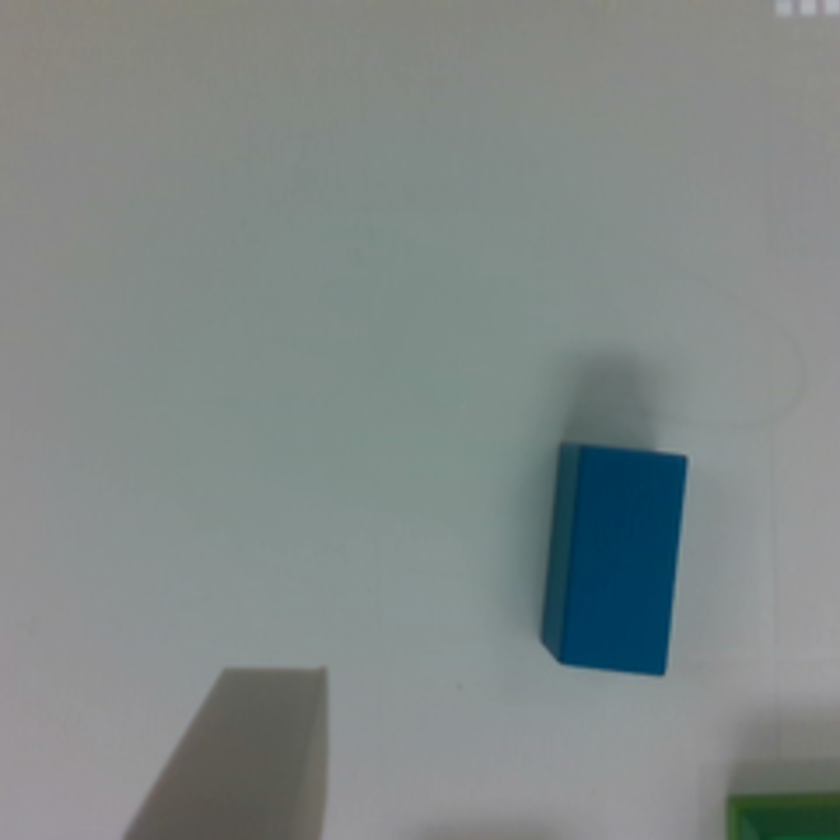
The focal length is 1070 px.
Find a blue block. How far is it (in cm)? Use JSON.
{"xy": [617, 509], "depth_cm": 29.2}
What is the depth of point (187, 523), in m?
0.318
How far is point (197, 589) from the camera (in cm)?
31.9
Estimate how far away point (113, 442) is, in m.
0.317
